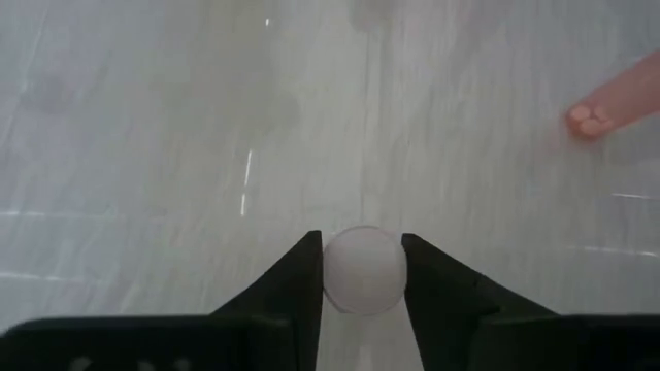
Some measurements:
Q: Say the depth of the small bottle at (363, 269). Reply in plain English.
A: By my estimate, the small bottle at (363, 269) is 93 millimetres from the camera.
Q: Tell me the distance from the viewpoint to point (119, 190). Reply in plain English.
A: The estimated depth of point (119, 190) from the camera is 162 millimetres.
Q: between point (479, 29) and point (15, 152) which is further from camera
Reply in plain English.
A: Out of point (479, 29) and point (15, 152), the one further from the camera is point (479, 29).
Q: From the camera, how far is point (271, 33)? Reply in plain English.
A: In this image, the depth of point (271, 33) is roughly 187 millimetres.
Q: What's the as-the-crow-flies distance from the small bottle at (363, 269) to point (119, 190)? Reply in plain English.
A: Measured point to point, the small bottle at (363, 269) and point (119, 190) are 134 millimetres apart.
Q: Report the depth value at point (410, 25). Reply in plain English.
A: By my estimate, point (410, 25) is 196 millimetres from the camera.
